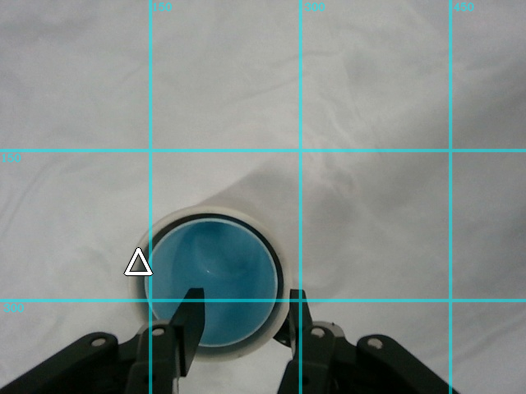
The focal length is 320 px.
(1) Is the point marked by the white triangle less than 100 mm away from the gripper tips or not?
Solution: Yes.
